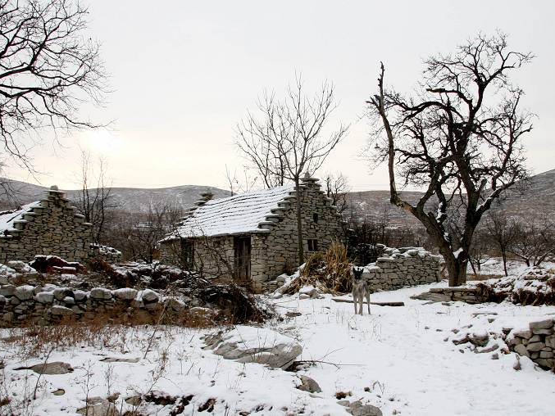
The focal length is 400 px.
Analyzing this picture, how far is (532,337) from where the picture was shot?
22.8 feet

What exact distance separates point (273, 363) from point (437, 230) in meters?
10.9

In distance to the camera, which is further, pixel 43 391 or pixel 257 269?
pixel 257 269

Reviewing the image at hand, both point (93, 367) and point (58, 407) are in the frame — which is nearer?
point (58, 407)

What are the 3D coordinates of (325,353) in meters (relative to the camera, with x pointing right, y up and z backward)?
(0.86, -2.60, -7.25)

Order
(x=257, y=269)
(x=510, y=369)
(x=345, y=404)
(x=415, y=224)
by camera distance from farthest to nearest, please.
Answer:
1. (x=415, y=224)
2. (x=257, y=269)
3. (x=510, y=369)
4. (x=345, y=404)

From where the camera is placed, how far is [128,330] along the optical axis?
7688 millimetres

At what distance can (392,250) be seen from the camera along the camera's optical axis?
1803 centimetres

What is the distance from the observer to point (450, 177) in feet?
53.6

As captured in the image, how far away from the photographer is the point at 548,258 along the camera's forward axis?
102ft

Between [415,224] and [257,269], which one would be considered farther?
[415,224]

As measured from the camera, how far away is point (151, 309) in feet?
29.2

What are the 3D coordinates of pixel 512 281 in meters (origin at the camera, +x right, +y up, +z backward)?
(6.59, -2.06, -11.68)

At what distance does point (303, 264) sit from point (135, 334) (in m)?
10.2

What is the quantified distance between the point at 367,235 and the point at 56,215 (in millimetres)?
15150

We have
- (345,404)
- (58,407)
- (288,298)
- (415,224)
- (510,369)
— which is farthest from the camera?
(415,224)

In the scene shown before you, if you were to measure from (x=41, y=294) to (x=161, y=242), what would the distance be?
14338mm

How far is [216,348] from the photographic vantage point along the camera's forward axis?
6.76m

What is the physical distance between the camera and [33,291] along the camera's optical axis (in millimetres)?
8053

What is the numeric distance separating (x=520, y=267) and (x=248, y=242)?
71.8 ft

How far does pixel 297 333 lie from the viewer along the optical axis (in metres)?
8.32

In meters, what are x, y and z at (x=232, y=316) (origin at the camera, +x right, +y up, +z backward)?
(-1.00, -2.40, -8.87)

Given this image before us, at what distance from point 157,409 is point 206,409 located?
0.57 meters
